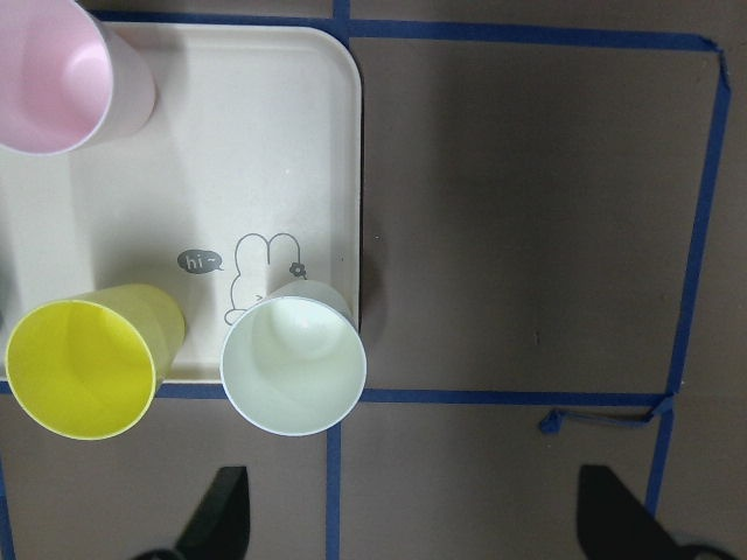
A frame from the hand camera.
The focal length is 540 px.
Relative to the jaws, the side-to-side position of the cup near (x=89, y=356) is 0.188 meters left.
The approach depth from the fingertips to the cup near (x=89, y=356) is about 0.168 meters.
